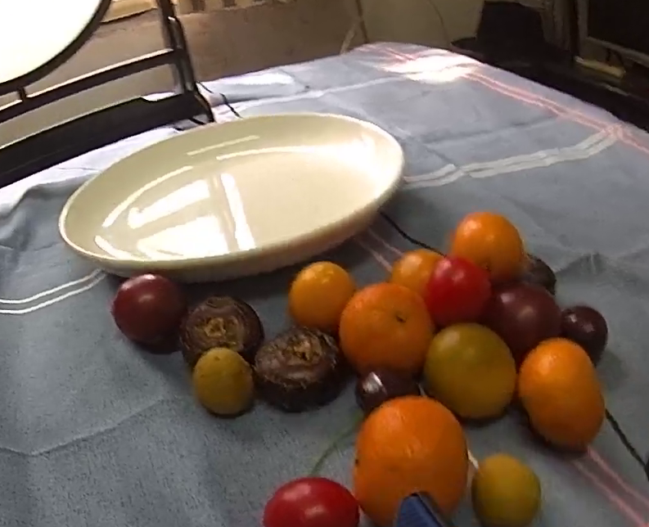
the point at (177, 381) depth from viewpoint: 23 centimetres.
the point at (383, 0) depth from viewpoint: 127 centimetres.
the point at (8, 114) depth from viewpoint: 42 centimetres.
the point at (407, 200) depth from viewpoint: 37 centimetres.
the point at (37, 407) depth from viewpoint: 21 centimetres.
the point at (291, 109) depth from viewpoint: 59 centimetres.
